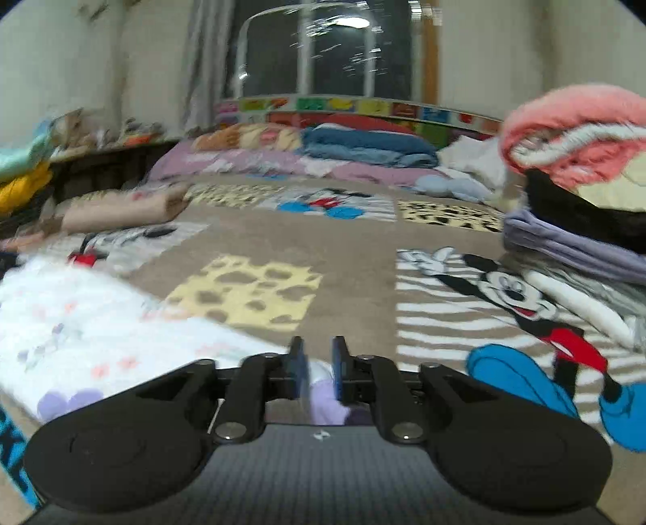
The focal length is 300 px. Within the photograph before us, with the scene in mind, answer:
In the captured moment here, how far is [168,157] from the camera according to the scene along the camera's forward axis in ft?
4.596

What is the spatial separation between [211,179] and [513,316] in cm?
110.4

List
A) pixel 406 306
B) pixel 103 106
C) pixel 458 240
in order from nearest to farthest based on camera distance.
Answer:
pixel 406 306 < pixel 458 240 < pixel 103 106

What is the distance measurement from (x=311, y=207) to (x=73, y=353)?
53.7 centimetres

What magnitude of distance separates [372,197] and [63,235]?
0.764 m

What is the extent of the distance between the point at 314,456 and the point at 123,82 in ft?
8.678

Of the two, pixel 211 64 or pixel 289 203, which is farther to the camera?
pixel 211 64

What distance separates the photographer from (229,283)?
1.000ft

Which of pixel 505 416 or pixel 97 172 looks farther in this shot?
pixel 97 172

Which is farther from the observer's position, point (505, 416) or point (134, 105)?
point (134, 105)

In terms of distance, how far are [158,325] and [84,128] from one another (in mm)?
2083

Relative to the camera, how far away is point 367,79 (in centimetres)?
139.5

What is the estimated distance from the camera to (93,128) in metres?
1.498

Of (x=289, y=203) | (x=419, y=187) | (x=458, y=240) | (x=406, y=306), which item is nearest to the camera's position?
(x=406, y=306)

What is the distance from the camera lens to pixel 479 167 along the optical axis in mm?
986

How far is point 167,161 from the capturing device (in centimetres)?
135.6

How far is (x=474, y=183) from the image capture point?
0.902m

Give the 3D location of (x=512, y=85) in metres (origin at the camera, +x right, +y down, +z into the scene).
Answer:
(1.093, -1.059, 1.199)

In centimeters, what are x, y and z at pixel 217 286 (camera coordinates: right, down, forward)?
(-10.5, 1.5, 29.6)

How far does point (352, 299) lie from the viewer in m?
0.284

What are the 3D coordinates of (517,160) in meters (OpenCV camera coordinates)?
(0.504, -0.284, 0.606)

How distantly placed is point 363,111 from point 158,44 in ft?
5.203

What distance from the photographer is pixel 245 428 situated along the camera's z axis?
5.7 centimetres
